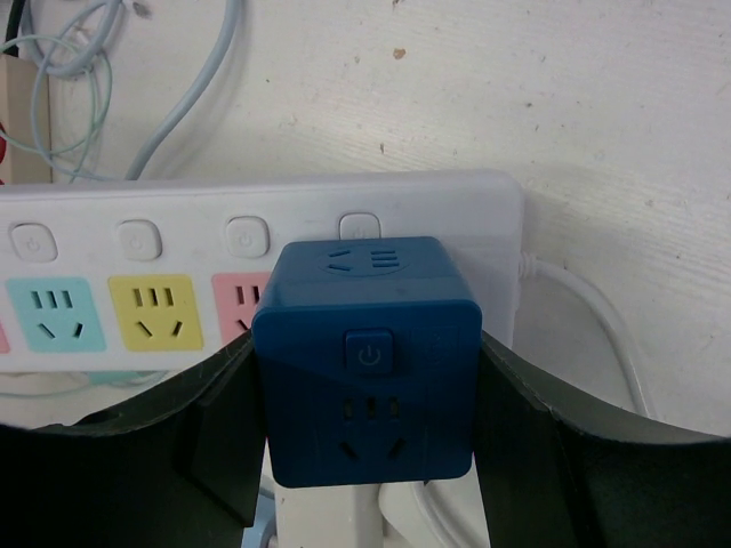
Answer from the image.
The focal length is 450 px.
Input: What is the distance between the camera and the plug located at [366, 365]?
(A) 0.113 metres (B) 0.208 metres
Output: (A)
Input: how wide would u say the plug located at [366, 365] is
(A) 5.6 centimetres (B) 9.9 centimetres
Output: (A)
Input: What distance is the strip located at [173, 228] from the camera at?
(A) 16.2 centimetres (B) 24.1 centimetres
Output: (A)
